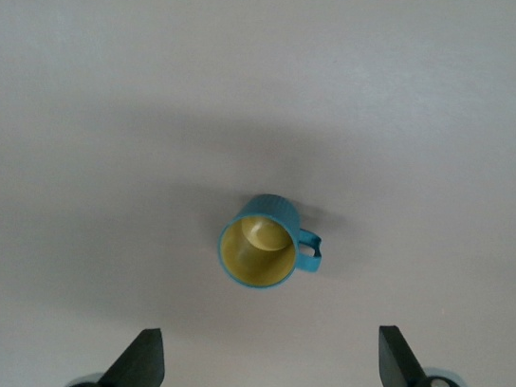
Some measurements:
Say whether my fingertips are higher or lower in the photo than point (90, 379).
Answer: Higher
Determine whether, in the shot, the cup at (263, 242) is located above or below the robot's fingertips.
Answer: Above
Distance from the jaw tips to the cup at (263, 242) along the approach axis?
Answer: Approximately 295mm
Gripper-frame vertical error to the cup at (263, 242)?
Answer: Down by 28mm
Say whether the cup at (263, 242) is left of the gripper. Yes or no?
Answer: Yes
